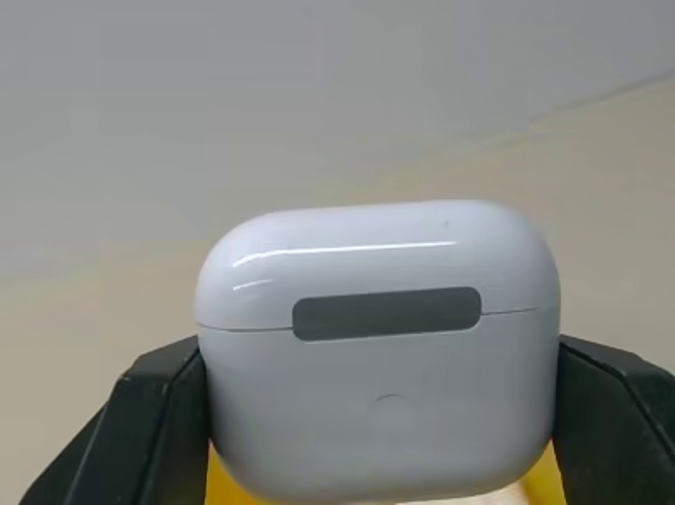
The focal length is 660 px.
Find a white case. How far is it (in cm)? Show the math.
Pixel: (378, 341)
Edge pixels: (207, 364), (557, 342)
Size in pixels = √((557 − 207)² + (364 − 342)²) = 351 px
Actual size ≈ 4.7 cm
Distance = focal length × actual size ÷ size in pixels = 660 × 4.7 ÷ 351 = 8.8 cm
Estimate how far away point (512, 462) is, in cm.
9.0
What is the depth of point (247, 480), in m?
0.093
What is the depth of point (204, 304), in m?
0.086
